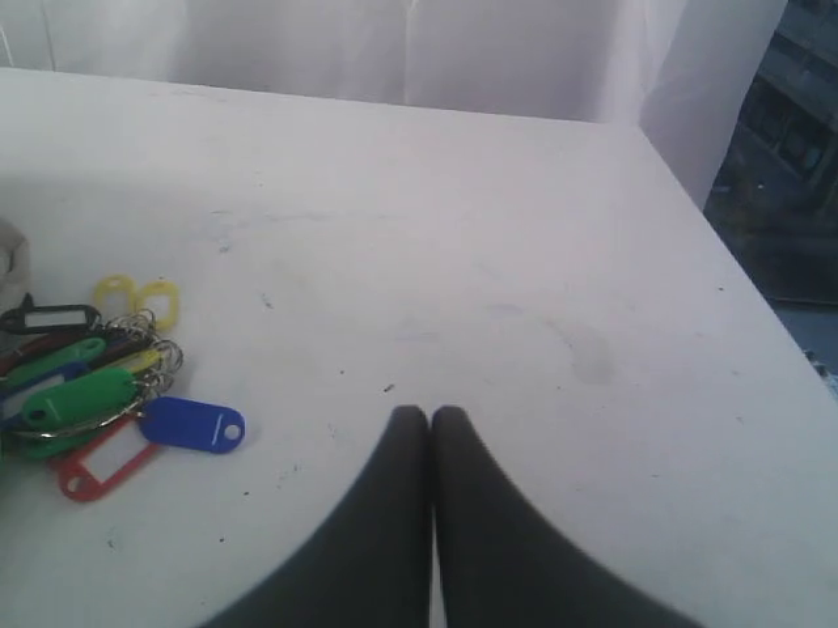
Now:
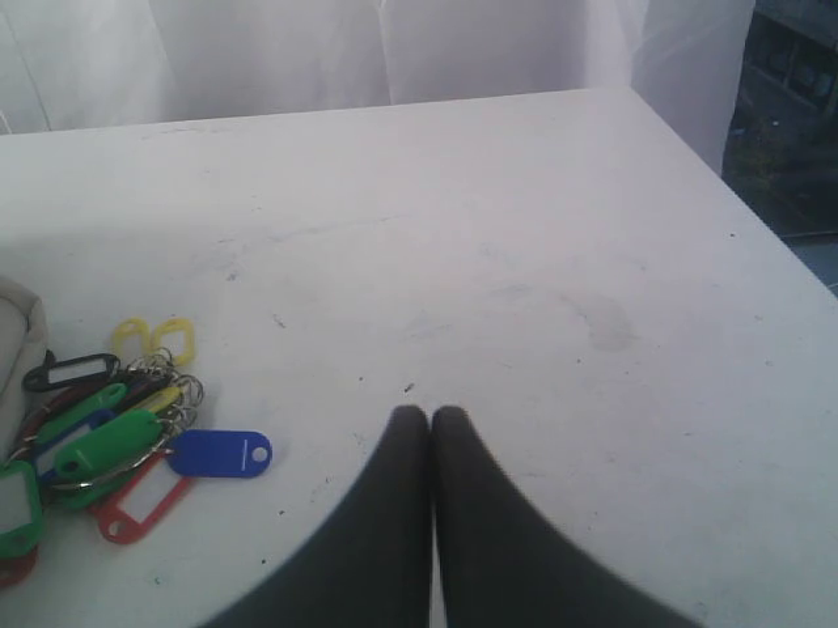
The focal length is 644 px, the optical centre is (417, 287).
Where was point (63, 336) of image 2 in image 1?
[45, 282]
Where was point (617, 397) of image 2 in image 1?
[592, 428]
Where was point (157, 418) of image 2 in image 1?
[134, 379]
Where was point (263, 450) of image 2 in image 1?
[236, 428]
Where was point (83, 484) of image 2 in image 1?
[45, 435]
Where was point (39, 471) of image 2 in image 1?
[5, 415]
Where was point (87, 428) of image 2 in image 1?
[60, 378]
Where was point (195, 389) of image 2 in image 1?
[175, 356]
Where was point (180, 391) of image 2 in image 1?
[159, 356]
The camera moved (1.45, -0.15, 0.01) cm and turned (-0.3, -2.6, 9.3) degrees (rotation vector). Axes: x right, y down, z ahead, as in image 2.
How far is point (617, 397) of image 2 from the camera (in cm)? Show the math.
In image 1: (592, 428)
Lens distortion: small
Without the rotation = (592, 428) rotated by (0.3, 2.6, -9.3) degrees = (644, 394)
Disparity in x = 644 − 617 = 27 px
Pixels from centre = 644 − 417 = 227 px
Depth = (focal length × move right − pixels from centre × move ahead) / disparity = (644 × 1.45 − 227 × 0.01) / 27 = (933.8 − 2.27) / 27 = 931.53 / 27 = 34.5 cm
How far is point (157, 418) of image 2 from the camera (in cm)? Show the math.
In image 1: (134, 379)
Lens distortion: small
Without the rotation = (134, 379) rotated by (0.3, 2.6, -9.3) degrees = (186, 415)
Disparity in x = 186 − 157 = 29 px
Pixels from centre = 186 − 417 = -231 px
Depth = (focal length × move right − pixels from centre × move ahead) / disparity = (644 × 1.45 − (-231) × 0.01) / 29 = (933.8 − (-2.31)) / 29 = 936.11 / 29 = 32.3 cm
